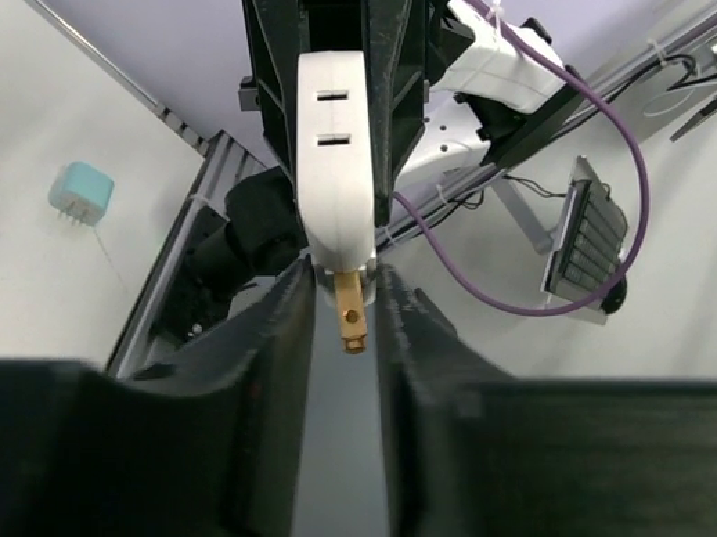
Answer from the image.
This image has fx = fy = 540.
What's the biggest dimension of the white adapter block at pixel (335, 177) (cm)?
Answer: 6.3
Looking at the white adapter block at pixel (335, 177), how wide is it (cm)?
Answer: 1.9
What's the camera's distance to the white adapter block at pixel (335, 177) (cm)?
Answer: 13.5
